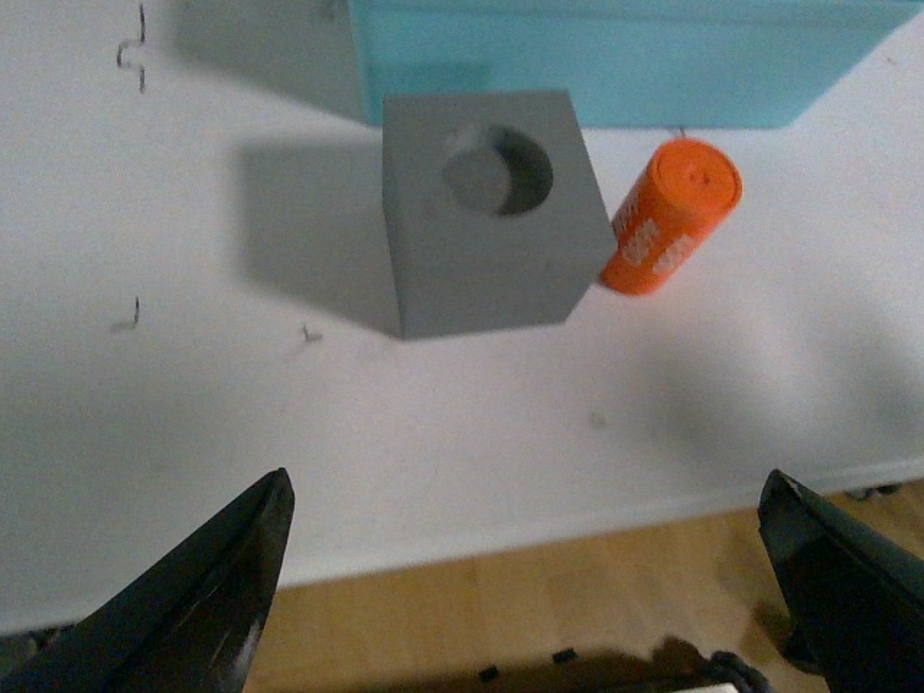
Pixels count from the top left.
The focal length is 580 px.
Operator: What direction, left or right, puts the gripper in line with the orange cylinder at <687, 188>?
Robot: right
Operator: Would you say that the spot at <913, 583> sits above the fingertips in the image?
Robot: no
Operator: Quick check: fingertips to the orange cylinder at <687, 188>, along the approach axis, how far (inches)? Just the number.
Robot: 7.4
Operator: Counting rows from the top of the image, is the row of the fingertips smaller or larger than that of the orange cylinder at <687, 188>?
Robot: larger
